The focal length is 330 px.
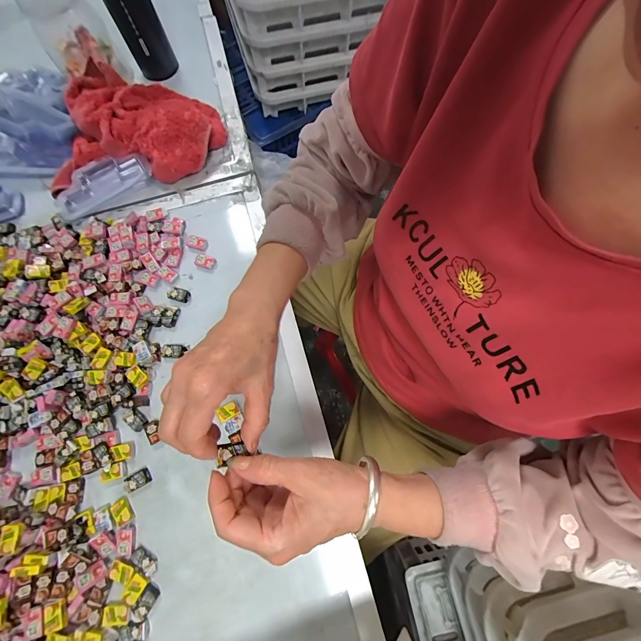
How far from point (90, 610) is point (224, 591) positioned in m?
0.14

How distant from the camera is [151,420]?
39.9cm

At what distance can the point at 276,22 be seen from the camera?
62.4 cm

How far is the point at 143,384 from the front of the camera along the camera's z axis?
15.91 inches

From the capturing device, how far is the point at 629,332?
0.523 ft

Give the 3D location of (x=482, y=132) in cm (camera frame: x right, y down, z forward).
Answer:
(9.2, -10.6, 18.5)

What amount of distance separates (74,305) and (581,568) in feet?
1.85

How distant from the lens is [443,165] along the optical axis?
0.692 ft

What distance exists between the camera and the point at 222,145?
1.670 feet

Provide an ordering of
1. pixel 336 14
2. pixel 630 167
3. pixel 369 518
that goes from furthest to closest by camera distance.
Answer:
pixel 336 14 > pixel 369 518 > pixel 630 167

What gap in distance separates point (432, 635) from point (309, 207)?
2.193ft

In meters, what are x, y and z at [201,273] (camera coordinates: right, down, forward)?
(-0.166, -0.066, 0.455)

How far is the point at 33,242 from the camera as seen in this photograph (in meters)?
0.46

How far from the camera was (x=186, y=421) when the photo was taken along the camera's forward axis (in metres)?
0.23

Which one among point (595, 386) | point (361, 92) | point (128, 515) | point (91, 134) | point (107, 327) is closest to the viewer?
point (595, 386)

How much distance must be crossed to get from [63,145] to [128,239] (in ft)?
0.67

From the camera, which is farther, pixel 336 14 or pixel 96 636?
pixel 336 14

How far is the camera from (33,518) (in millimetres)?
356

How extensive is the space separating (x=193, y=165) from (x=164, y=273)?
0.17 meters

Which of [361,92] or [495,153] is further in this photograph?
[361,92]

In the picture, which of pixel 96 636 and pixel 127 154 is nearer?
pixel 96 636

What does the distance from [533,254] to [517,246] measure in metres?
0.01

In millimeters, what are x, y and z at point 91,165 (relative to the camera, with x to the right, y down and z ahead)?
(-341, -230, 486)
